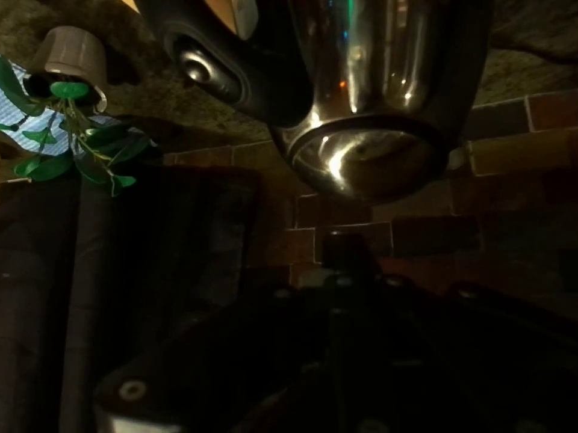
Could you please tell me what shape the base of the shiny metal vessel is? Round, like a circle.
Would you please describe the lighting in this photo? The scene is very dim, with much of the lower part lost in shadow.
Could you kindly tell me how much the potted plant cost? I'm sorry, but I can't tell the plant's price from a photo.
What's the depth to the kettle @ (360, 89) (centimeters)? 21.6
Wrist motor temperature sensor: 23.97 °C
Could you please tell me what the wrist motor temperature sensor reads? The wrist motor temperature sensor reads 23.97 °C.
